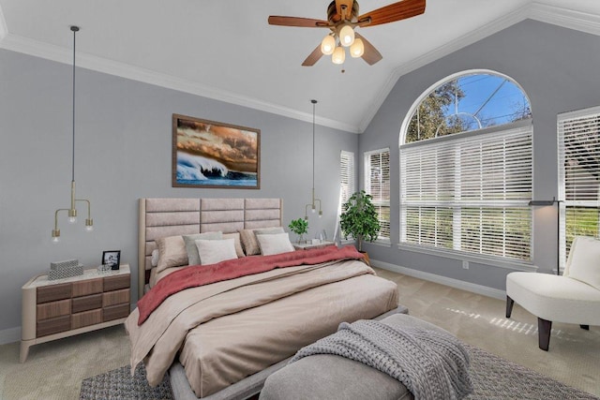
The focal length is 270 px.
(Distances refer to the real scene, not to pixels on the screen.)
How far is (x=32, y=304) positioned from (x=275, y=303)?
88.1 inches

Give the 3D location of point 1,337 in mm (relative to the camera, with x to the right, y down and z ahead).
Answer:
(-2981, 1376, 2727)

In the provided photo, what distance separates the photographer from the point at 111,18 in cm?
288

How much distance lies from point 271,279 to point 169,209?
188 centimetres

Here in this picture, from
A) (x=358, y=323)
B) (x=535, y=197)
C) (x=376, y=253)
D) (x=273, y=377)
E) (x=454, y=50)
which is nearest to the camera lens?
(x=273, y=377)

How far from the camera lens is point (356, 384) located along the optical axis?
1230 millimetres

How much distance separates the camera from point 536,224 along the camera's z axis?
353 centimetres

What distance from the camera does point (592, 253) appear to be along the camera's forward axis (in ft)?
9.02

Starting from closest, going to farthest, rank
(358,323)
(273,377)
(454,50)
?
(273,377) → (358,323) → (454,50)

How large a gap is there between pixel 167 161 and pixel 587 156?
516 cm

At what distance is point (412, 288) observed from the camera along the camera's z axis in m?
4.33

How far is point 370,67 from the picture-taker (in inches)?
184

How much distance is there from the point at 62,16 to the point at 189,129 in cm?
163

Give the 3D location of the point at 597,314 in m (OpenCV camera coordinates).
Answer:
(2.63, 1.01, 2.41)

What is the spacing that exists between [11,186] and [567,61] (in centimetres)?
633

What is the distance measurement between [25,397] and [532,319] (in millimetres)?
4898

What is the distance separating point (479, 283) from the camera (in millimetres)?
4086

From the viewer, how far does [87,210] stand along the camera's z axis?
3.15 metres

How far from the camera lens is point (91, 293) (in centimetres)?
273

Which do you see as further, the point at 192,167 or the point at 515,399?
the point at 192,167

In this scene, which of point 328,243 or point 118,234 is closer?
point 118,234

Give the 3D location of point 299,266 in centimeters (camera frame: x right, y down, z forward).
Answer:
(-1, 74, 303)

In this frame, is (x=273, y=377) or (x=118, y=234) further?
(x=118, y=234)
